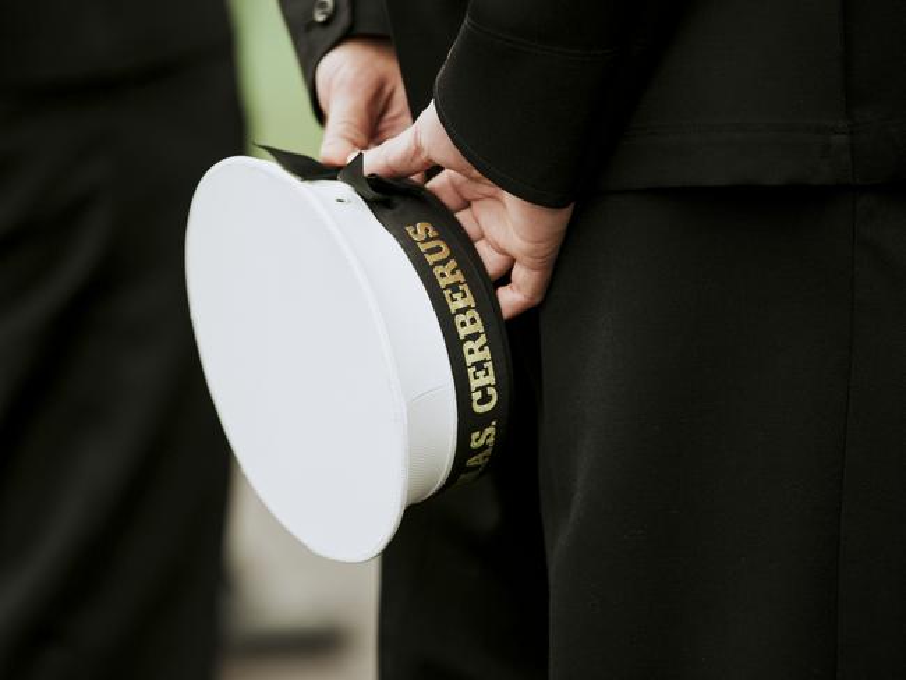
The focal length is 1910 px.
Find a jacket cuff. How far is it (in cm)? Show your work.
Location: (523, 110)
Endpoints: (456, 39), (581, 170)
Apparent span = sqrt((581 - 456)**2 + (170 - 39)**2) = 181 px
Actual span ~ 11.0 cm
Depth = focal length * actual span / apparent span = 1910 * 11.0 / 181 = 116.1 cm
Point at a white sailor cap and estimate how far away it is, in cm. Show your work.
Location: (344, 344)
Endpoints: (269, 149), (397, 523)
Apparent span = sqrt((397 - 269)**2 + (523 - 149)**2) = 395 px
Actual span ~ 26.1 cm
Depth = focal length * actual span / apparent span = 1910 * 26.1 / 395 = 126.2 cm
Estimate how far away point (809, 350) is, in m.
1.15
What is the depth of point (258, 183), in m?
1.27
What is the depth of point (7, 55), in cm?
175.6
